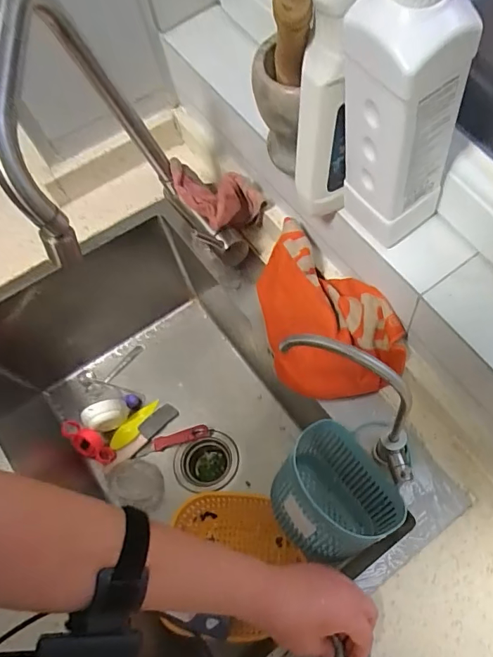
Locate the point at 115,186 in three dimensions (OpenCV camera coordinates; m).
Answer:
(-0.183, -0.203, 0.793)

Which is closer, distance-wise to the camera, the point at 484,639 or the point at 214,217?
the point at 484,639

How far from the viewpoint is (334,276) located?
0.605 metres

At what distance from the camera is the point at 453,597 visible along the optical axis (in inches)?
16.52

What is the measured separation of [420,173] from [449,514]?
14.86 inches

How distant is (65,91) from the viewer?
0.681 m

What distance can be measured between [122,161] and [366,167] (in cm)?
45.2

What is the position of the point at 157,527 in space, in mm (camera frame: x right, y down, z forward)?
(-69, 167, 361)

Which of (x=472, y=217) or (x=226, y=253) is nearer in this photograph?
(x=472, y=217)

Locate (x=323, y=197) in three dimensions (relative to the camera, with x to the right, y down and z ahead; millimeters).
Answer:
(92, -135, 505)

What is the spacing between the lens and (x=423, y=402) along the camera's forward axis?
51.9 centimetres

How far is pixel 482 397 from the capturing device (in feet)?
1.526

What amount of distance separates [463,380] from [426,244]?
172mm

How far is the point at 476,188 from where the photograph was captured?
44.1cm

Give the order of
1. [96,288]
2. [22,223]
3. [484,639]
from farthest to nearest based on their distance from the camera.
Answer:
[96,288] > [22,223] > [484,639]

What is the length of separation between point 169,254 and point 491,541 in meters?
0.698

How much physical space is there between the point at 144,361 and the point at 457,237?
1.998ft

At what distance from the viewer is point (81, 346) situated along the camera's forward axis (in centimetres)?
87.3

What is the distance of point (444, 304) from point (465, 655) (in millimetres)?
391

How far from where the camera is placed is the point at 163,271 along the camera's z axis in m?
0.880

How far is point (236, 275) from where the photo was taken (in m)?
0.679

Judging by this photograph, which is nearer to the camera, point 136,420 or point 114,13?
point 114,13

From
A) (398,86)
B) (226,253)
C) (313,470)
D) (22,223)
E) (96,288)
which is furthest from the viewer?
(96,288)
